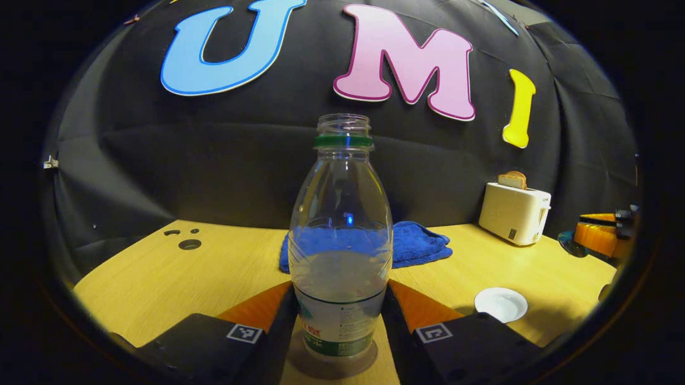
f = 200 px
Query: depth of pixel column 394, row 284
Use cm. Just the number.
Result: 12.0
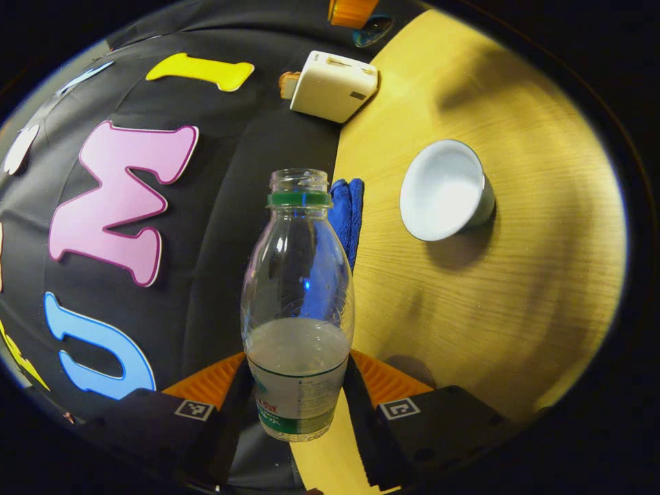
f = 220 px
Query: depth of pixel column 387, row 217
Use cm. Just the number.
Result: 28.0
